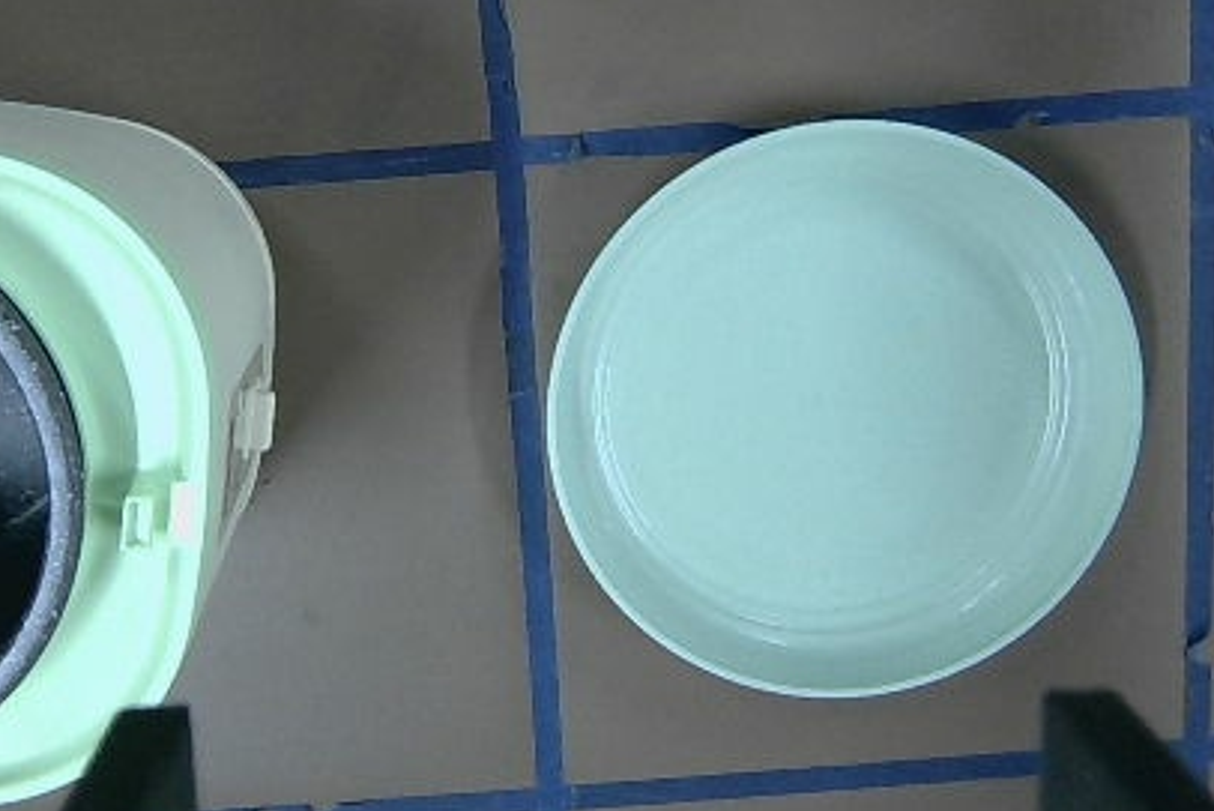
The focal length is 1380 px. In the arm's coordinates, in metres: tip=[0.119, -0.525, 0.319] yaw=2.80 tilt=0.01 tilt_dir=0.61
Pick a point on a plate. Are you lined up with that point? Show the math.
Plate: at (847, 390)
Where the gripper would land: (549, 297)
Gap right in the image ≈ 0.103 m
Gap up in the image ≈ -0.033 m
Image right, in the arm's axes = (cos(yaw), sin(yaw)) = (cos(2.80), sin(2.80)) = (-0.942, 0.335)
Image up, in the arm's axes = (-sin(yaw), cos(yaw)) = (-0.335, -0.942)
Move = gap right × image right + gap up × image up = 0.103 × (-0.942, 0.335) + (-0.033) × (-0.335, -0.942) = (-0.086, 0.066) m
Target = tip + move = (0.119, -0.525) + (-0.086, 0.066) = (0.033, -0.459) m
Distance to move = √((-0.086)² + 0.066²) = 0.108 m
Lined up (within 0.02 m)? 0.108 ≥ 0.02, so no
